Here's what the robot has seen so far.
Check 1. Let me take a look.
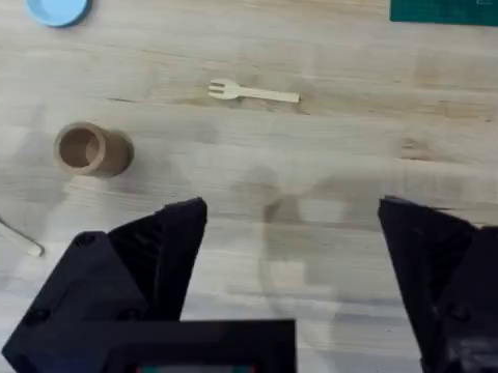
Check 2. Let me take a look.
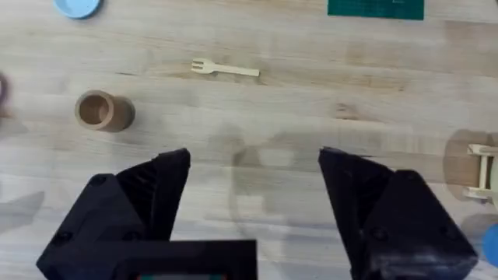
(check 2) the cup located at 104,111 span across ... 5.5 centimetres
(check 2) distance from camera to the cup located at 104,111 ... 44.3 centimetres
